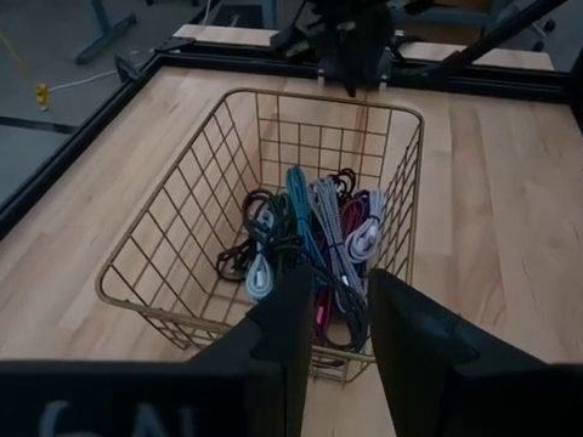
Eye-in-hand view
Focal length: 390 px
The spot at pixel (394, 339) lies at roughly 83 millimetres from the camera.
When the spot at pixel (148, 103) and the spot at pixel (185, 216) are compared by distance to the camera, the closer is the spot at pixel (185, 216).
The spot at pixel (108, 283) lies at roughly 432 millimetres from the camera.
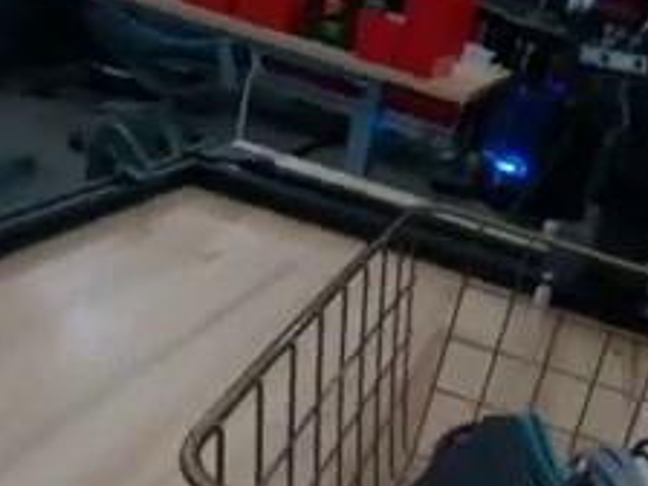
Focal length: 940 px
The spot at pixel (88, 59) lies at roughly 4325 millimetres from the camera.
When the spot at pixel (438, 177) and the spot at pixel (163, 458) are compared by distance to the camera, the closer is the spot at pixel (163, 458).
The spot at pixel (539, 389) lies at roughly 575 millimetres from the camera.
